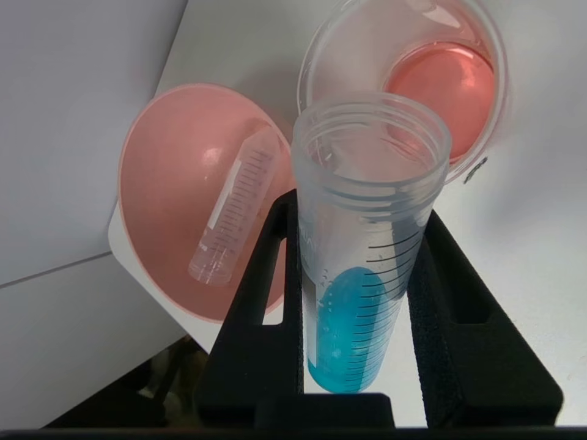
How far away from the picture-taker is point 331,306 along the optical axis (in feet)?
0.36

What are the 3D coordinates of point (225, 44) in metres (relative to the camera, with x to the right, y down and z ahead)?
(-0.052, -0.137, 0.309)

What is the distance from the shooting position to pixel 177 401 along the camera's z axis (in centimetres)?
158.0

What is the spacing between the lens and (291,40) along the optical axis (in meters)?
0.28

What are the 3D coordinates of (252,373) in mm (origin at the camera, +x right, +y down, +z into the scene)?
(-7, 27, 70)

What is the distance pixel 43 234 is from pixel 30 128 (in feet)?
0.36

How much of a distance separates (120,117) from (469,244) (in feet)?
0.96

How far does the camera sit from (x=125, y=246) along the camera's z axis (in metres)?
0.42

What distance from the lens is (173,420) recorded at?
63.48 inches

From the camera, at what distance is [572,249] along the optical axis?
0.22 metres

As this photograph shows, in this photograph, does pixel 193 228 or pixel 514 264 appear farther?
pixel 193 228

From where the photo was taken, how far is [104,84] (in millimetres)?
305

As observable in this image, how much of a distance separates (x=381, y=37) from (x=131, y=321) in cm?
53.2

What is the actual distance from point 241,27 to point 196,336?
0.28 meters

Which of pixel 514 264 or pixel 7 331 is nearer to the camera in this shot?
pixel 514 264

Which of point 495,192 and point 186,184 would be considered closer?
point 495,192

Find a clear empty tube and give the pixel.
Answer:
(236, 208)

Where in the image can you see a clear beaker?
[327,62]

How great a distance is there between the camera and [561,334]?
23.2 cm
